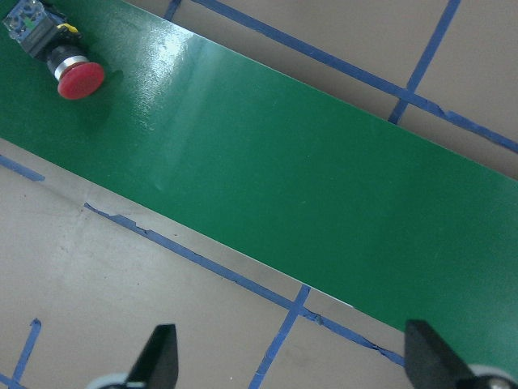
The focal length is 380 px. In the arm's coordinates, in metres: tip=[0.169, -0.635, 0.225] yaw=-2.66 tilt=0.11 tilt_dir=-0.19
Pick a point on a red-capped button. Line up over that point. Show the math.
Red-capped button: pixel (83, 79)
Where the gripper would land: (291, 254)
Error right in the picture ~ -0.162 m
Error up in the picture ~ 0.146 m
Picture right, in the arm's axes = (cos(yaw), sin(yaw)) = (cos(-2.66), sin(-2.66)) = (-0.886, -0.463)
Picture up, in the arm's axes = (-sin(yaw), cos(yaw)) = (0.463, -0.886)
Move = error right * picture right + error up * picture up = -0.162 * (-0.886, -0.463) + 0.146 * (0.463, -0.886) = (0.211, -0.054) m
Target = tip + move = (0.169, -0.635) + (0.211, -0.054) = (0.380, -0.689) m
Distance to move = sqrt(0.211**2 + (-0.054)**2) = 0.218 m
Lined up to begin with (within 0.02 m)? 0.218 >= 0.02, so no
